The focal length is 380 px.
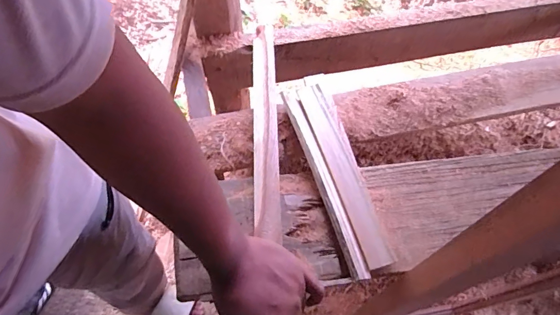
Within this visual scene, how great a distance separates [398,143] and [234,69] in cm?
40.5

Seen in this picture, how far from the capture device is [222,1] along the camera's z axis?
0.648m

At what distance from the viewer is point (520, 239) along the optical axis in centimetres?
27.9

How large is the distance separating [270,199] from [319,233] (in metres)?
0.078

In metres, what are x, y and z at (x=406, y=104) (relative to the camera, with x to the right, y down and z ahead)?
(0.202, -0.084, 0.608)

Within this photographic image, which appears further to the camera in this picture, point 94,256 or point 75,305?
point 75,305

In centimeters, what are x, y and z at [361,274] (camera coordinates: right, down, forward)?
(10.1, 14.5, 47.5)

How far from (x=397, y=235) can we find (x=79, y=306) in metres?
1.118

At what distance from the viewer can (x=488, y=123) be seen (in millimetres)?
971

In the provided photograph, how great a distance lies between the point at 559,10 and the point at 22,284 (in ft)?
3.342

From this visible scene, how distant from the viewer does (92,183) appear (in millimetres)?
510

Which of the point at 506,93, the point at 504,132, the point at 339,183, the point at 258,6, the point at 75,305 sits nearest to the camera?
the point at 339,183

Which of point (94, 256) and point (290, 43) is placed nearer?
point (94, 256)

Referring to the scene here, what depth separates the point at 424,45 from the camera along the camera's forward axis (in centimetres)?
78.6

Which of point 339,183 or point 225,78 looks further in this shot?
point 225,78

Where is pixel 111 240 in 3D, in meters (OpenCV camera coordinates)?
(-0.258, 0.127, 0.584)

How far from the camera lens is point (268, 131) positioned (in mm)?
558

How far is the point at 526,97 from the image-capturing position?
2.025ft

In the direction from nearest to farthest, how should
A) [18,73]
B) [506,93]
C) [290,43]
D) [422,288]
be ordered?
1. [18,73]
2. [422,288]
3. [506,93]
4. [290,43]

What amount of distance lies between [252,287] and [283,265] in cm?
4.6

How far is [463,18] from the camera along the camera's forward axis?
73.6 centimetres

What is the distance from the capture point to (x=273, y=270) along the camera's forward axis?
17.22 inches

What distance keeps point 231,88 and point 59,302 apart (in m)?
0.957
